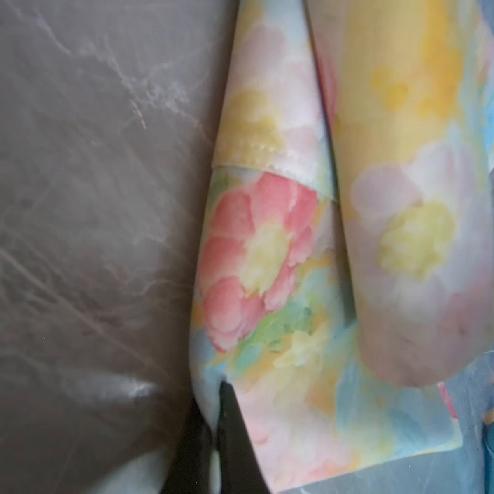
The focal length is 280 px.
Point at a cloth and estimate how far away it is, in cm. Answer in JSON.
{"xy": [329, 420], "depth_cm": 11.4}
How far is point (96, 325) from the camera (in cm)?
7.6
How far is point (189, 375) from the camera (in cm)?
9.5
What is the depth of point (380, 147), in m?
0.080
